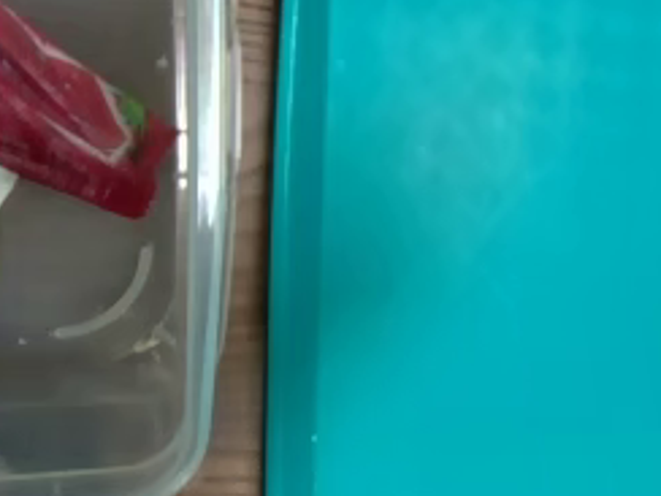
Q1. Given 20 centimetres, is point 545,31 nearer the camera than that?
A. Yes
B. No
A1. B.

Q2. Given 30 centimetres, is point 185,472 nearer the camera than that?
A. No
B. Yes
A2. B.

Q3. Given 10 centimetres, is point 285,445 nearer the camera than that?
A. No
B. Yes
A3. A.

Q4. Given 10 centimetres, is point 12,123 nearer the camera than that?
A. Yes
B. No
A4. B.

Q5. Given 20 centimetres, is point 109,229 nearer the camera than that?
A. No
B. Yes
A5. A.

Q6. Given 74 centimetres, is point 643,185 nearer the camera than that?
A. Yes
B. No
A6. A.

